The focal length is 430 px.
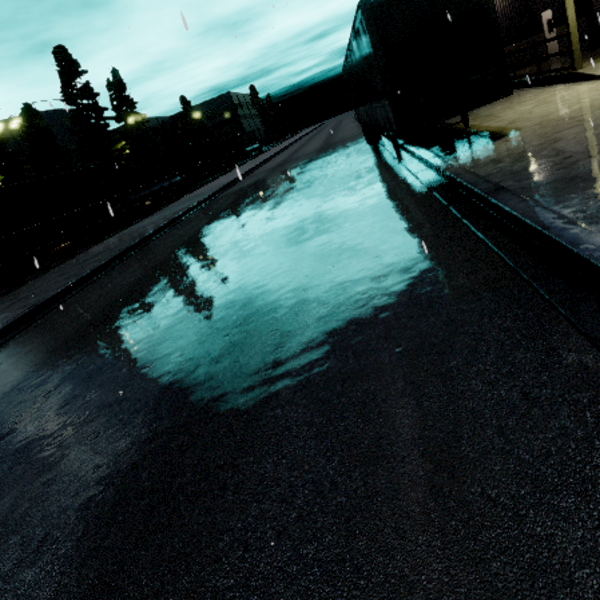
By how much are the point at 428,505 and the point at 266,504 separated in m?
1.09

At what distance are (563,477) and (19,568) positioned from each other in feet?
12.4

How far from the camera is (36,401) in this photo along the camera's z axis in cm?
654

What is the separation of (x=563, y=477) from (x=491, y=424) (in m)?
0.55

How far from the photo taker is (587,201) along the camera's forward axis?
4367 mm

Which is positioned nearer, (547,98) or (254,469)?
(254,469)

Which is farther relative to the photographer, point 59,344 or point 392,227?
point 59,344

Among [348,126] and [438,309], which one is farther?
[348,126]

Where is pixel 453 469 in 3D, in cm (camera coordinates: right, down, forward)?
(92, 100, 251)

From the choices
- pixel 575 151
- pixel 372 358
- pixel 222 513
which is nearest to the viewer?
pixel 222 513

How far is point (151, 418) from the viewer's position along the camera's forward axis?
15.3ft

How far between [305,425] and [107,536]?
1585 millimetres

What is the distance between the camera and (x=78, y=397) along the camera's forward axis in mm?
6035

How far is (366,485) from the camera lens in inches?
106

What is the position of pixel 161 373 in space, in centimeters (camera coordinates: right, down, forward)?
(-170, 90, 563)

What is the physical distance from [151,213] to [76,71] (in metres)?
28.4

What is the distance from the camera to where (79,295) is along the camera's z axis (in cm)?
1334

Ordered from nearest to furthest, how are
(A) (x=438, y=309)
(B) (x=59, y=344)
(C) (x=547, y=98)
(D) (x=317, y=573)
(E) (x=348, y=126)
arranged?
(D) (x=317, y=573) < (A) (x=438, y=309) < (B) (x=59, y=344) < (C) (x=547, y=98) < (E) (x=348, y=126)

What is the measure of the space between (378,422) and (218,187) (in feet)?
100

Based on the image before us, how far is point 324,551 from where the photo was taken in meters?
2.44

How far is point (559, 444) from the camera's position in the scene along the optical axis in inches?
92.0

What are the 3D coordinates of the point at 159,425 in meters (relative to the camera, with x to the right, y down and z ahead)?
(-1.35, 1.22, 4.46)

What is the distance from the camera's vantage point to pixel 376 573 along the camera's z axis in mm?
2193
